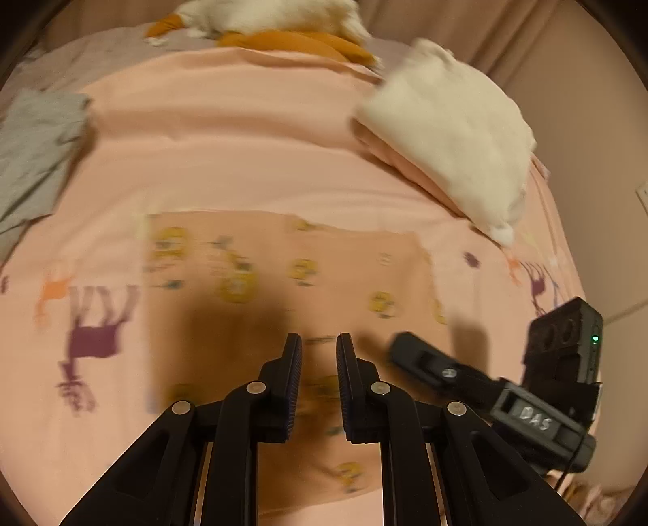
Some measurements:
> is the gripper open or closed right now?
it's slightly open, with a narrow gap between the two fingers.
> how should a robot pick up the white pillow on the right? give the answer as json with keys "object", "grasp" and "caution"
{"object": "white pillow", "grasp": "pinch a corner or edge and lift slowly", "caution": "avoid pulling up the sheet underneath"}
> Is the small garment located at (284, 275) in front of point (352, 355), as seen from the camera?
Nope.
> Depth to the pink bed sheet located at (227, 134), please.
Roughly 25.4cm.
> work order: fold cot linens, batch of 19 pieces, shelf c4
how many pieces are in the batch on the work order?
19 pieces
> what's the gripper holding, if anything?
nothing
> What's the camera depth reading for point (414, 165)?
Roughly 28.1cm.
